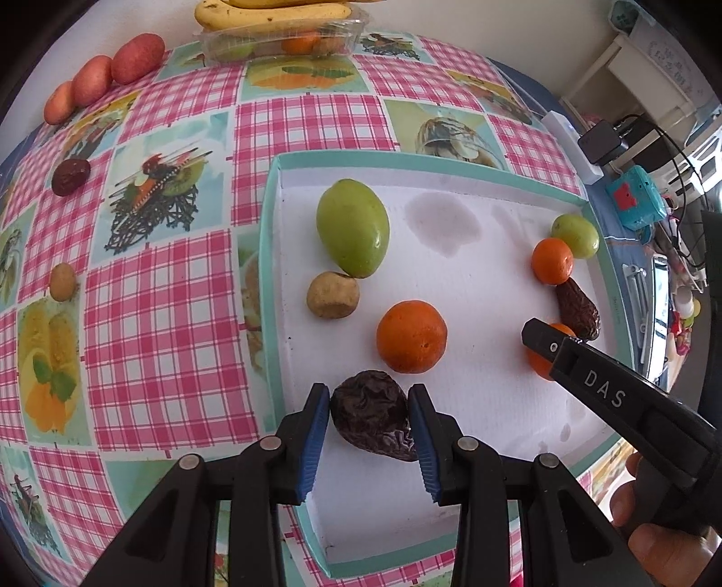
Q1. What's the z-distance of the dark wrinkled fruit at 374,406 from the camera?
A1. 11.3 centimetres

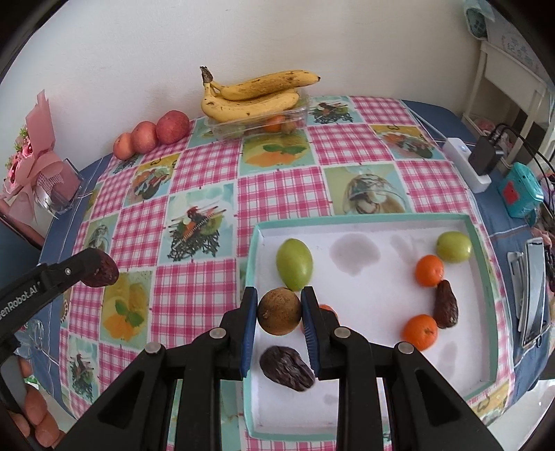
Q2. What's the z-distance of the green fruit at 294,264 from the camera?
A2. 20.4 centimetres

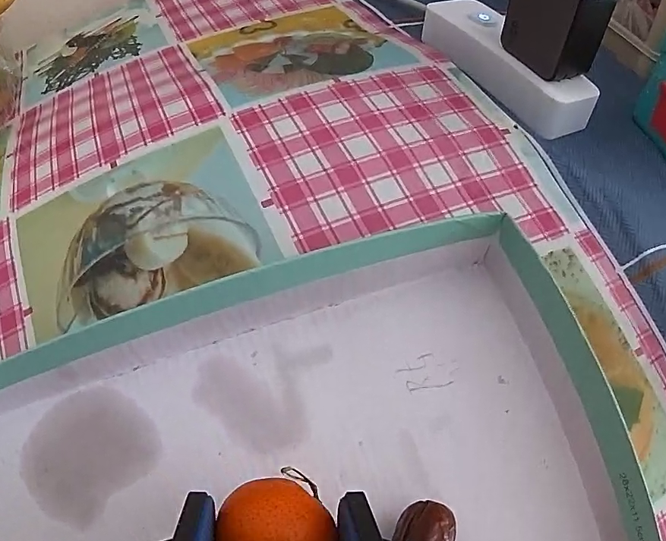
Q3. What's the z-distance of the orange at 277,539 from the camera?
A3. 9.7 centimetres

